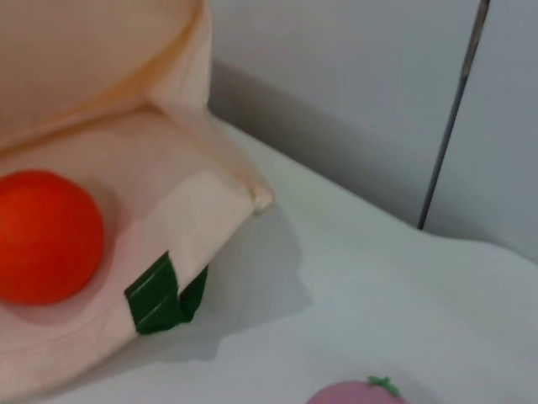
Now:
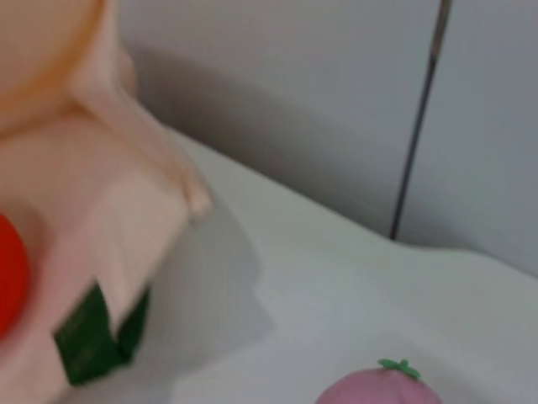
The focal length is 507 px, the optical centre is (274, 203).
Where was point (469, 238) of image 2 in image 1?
[490, 235]
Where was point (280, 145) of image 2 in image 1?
[324, 143]
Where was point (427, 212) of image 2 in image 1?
[453, 210]
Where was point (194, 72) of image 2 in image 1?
[251, 75]
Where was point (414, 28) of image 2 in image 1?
[449, 50]
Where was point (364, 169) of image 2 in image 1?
[398, 168]
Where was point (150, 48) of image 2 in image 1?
[214, 51]
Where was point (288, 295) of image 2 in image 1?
[325, 274]
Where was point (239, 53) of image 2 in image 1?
[293, 61]
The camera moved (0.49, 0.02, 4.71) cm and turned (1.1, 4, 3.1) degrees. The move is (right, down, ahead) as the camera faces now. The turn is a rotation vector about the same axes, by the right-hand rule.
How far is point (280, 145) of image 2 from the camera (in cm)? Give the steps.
Match in image 1: (324, 143)
Lens distortion: small
Corrected for the turn = (324, 143) rotated by (-1.1, -4, -3.1) degrees = (285, 151)
Shift in y = 151 - 145 = 6 px, too small to triangulate
Depth by eye ≈ 36.4 cm
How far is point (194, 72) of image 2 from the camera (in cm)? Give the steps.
Match in image 1: (251, 75)
Lens distortion: small
Corrected for the turn = (251, 75) rotated by (-1.1, -4, -3.1) degrees = (209, 87)
Shift in x = 209 - 194 = 15 px
Pixels from centre = 209 - 274 = -65 px
Depth = (focal length × move right - pixels from centre × move ahead) / shift = (507 × 0.49 - (-65) × 4.71) / 15 = (248.43 - (-306.15)) / 15 = 554.58 / 15 = 37.0 cm
